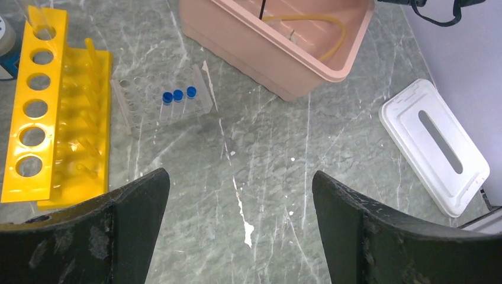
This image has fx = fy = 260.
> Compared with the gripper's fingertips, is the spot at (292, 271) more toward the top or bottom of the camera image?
bottom
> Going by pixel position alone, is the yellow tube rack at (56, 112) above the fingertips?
yes
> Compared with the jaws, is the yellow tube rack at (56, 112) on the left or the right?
left
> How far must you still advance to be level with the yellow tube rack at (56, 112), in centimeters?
11.9 centimeters
